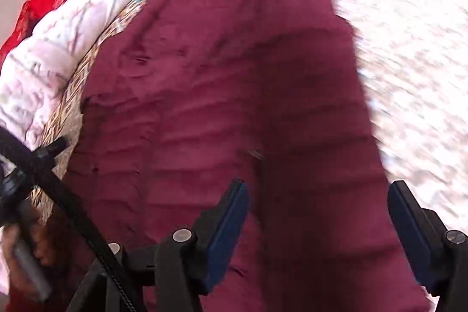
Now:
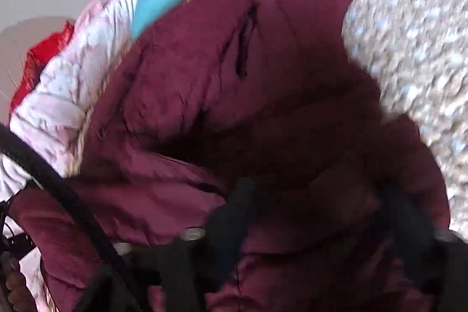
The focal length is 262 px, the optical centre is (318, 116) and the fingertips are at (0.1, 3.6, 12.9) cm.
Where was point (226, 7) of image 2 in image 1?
out of view
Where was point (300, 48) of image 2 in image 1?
[302, 7]
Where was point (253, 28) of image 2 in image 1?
out of view
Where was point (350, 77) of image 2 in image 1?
[338, 28]
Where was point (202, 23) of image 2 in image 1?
out of view
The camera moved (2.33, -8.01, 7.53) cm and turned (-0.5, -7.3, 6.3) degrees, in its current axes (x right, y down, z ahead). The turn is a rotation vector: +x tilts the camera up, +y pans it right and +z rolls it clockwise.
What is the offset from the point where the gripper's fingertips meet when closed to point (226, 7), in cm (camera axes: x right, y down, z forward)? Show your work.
In image 1: out of view, so can't triangulate
Depth ≈ 26.3 cm
Right of the camera ≈ -10.3 cm
Down from the camera ≈ -12.3 cm
From the fingertips = (right, down, depth) - fingertips = (-10.3, -12.3, 26.3) - (0.1, 3.6, 12.9) = (-10.4, -15.9, 13.4) cm
Is that point where the fingertips would close? no
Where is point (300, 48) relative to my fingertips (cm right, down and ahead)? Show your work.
In image 1: (302, 7)
Lens distortion: too large to triangulate
Depth ≈ 23.0 cm
Right of the camera = (x - centre x) · depth / focal length = (300 - 318) · 23.0 / 262 = -1.6 cm
Down from the camera = (y - centre y) · depth / focal length = (48 - 116) · 23.0 / 262 = -6.0 cm
From the fingertips = (right, down, depth) - fingertips = (-1.6, -6.0, 23.0) - (0.1, 3.6, 12.9) = (-1.7, -9.6, 10.1) cm
Is that point where the fingertips would close? no
